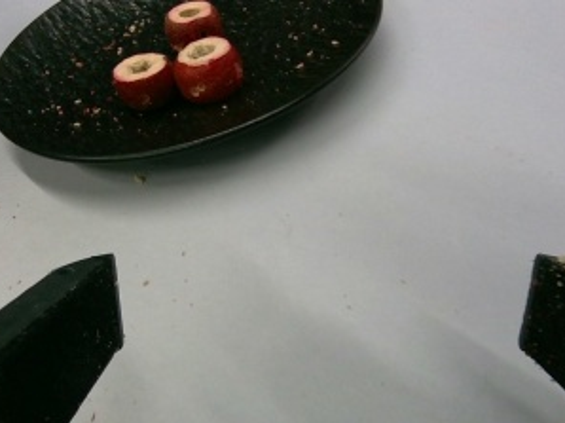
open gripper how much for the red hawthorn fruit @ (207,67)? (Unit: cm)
About 3.0cm.
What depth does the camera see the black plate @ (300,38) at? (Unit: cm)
About 20.2cm.
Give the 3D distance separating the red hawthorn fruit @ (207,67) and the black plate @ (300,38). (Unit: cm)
About 5.5cm.
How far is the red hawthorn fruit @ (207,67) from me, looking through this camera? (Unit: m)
About 0.174m.
